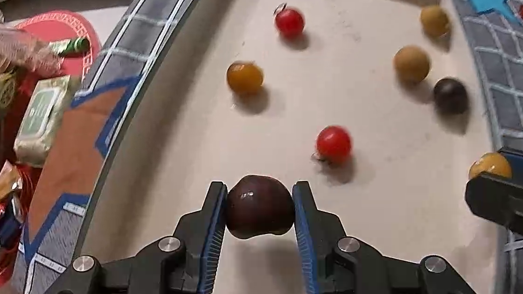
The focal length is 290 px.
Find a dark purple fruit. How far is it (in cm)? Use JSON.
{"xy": [258, 204], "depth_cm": 10.6}
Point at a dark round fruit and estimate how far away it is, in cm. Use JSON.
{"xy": [449, 93], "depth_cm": 15.6}
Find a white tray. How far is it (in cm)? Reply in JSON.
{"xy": [188, 135], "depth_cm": 17.5}
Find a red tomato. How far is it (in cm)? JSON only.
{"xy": [333, 141], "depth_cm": 14.6}
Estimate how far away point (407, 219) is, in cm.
13.8
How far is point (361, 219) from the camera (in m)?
0.141
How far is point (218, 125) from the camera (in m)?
0.177
